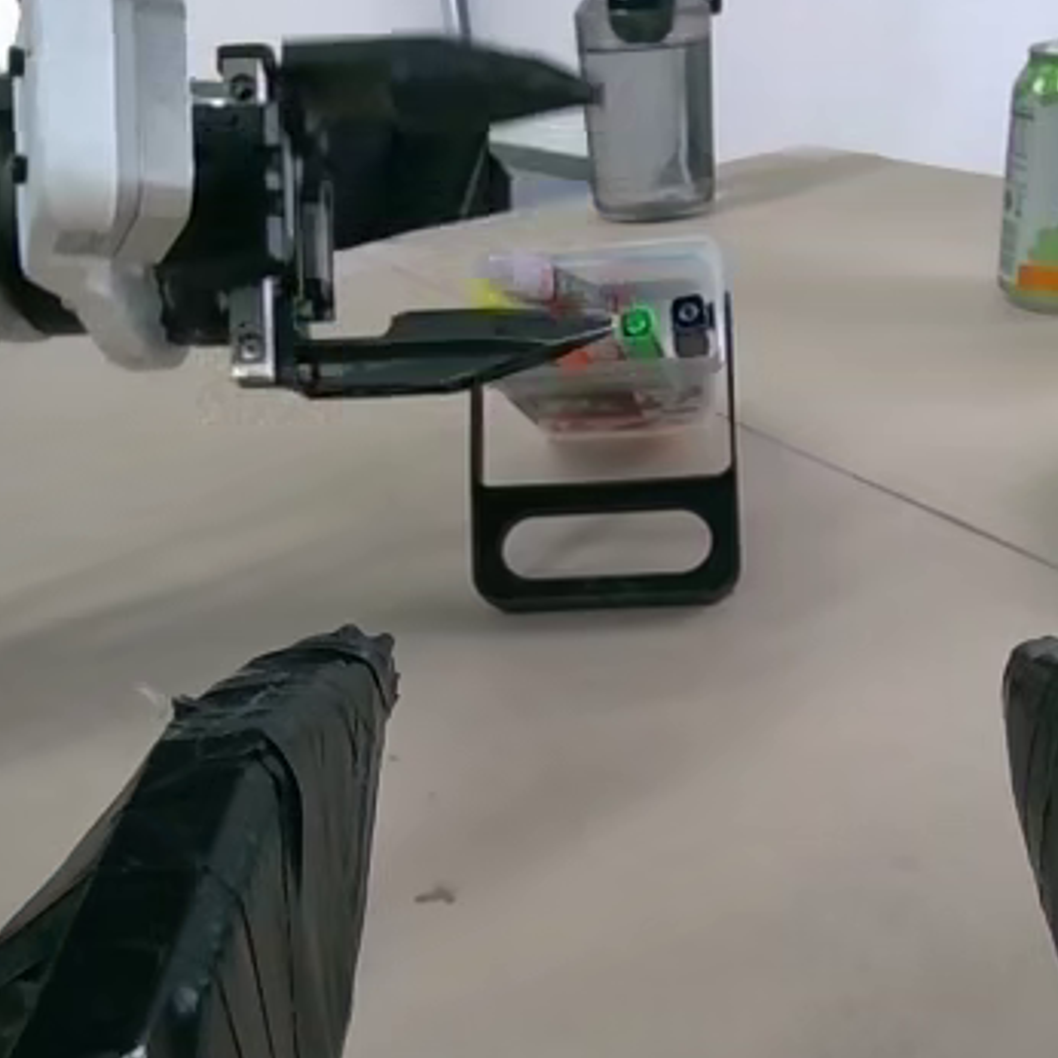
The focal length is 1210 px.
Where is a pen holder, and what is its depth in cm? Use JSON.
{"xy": [597, 441], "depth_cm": 34.9}
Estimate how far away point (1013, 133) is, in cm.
50.8
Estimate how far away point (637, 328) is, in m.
0.324
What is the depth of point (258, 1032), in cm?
6.6
